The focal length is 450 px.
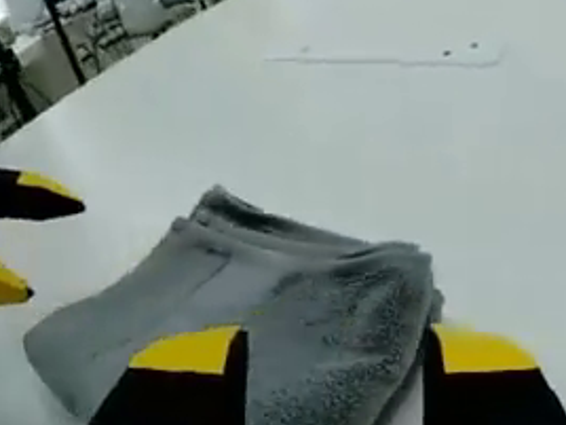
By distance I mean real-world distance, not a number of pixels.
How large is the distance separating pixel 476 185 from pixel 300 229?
13.0 cm

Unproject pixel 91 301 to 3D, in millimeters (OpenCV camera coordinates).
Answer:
(-114, 57, 250)

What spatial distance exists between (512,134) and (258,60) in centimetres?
38.8

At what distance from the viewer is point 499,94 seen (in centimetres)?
35.8

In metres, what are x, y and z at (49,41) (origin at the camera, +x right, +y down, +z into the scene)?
(-1.262, -0.840, 2.018)

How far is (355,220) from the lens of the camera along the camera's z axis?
0.304 m

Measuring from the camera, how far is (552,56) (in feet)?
1.241

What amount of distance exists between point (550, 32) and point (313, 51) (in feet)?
1.003

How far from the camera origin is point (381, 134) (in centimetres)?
37.1

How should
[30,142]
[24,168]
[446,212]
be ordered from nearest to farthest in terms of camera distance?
1. [446,212]
2. [24,168]
3. [30,142]

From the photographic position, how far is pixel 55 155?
0.573 m

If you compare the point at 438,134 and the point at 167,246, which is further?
the point at 438,134

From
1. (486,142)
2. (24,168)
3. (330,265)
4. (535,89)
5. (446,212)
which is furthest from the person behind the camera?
(24,168)

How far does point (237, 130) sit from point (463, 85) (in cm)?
23.1

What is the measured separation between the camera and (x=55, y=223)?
0.431m

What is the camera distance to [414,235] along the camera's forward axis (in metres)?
0.276

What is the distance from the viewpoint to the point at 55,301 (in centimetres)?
33.3

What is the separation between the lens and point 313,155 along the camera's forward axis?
379mm

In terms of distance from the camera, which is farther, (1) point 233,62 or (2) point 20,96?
(2) point 20,96

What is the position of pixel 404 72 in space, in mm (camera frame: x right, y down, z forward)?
(128, -145, 444)

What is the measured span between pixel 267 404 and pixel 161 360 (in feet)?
0.276

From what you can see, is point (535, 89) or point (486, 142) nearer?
point (486, 142)

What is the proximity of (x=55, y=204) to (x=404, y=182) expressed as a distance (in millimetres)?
231
